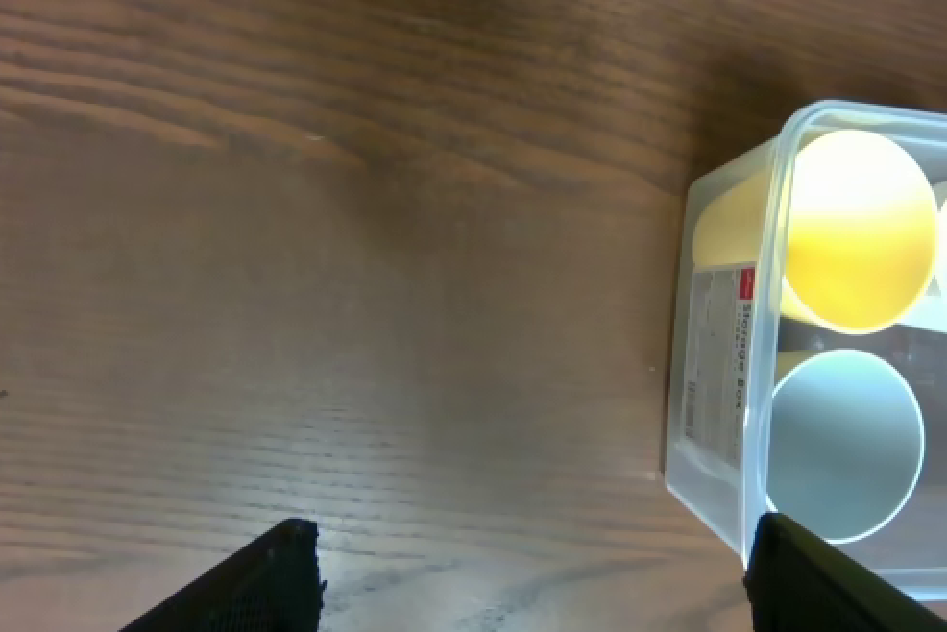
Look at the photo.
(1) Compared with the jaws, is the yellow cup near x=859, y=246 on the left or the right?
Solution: right
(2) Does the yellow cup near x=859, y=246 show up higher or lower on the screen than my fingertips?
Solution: higher
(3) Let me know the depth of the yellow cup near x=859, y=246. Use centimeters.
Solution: 25.7
